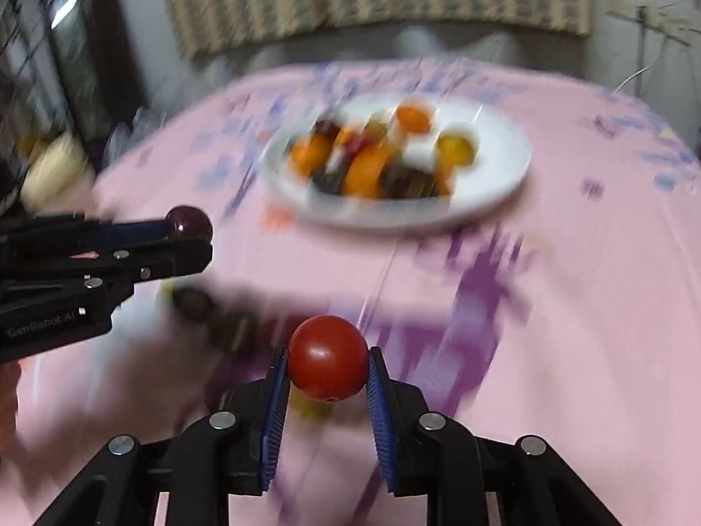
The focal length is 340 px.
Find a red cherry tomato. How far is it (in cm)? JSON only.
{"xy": [327, 359], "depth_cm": 10.8}
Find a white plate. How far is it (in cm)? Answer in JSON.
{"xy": [499, 168], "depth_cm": 26.9}
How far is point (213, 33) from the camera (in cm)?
93.4
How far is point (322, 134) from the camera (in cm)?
30.7
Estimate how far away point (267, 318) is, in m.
0.213
